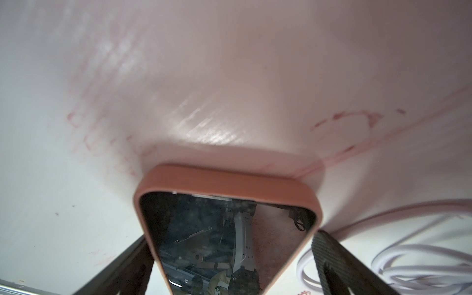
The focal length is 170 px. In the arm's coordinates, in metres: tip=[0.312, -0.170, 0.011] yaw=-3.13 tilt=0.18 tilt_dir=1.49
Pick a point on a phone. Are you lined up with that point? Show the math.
Phone: at (228, 225)
Where the gripper would land: (234, 240)
Offset right in the image ≈ -0.003 m
Offset up in the image ≈ 0.028 m
Image right, in the arm's axes = (cos(yaw), sin(yaw)) = (cos(-3.13), sin(-3.13)) = (-1.000, -0.012)
Image up, in the arm's axes = (-sin(yaw), cos(yaw)) = (0.012, -1.000)
Move = offset right · image right + offset up · image up = -0.003 · (-1.000, -0.012) + 0.028 · (0.012, -1.000) = (0.003, -0.028) m
Goal = tip + move = (0.312, -0.170) + (0.003, -0.028) = (0.315, -0.198) m
Length of the move = √(0.003² + (-0.028)²) = 0.028 m
Lined up (within 0.02 m)? 0.028 ≥ 0.02, so no
